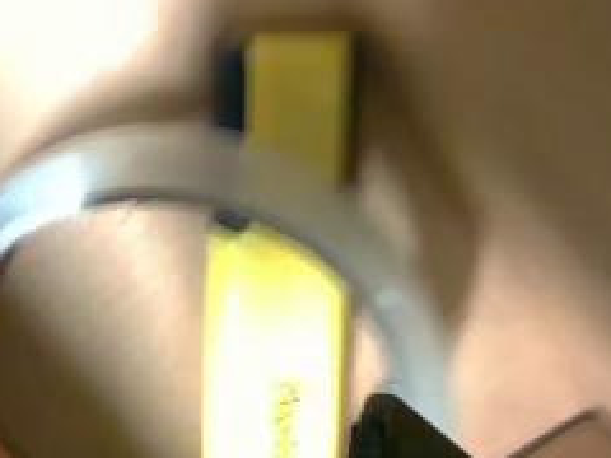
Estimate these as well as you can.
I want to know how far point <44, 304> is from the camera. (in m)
0.150m.

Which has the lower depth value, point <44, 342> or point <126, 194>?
Point <126, 194>.

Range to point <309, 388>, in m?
0.154m.

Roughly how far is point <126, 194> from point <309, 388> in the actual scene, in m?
0.050m.

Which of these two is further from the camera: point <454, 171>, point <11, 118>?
Point <454, 171>.

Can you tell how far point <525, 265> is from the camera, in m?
0.163m.

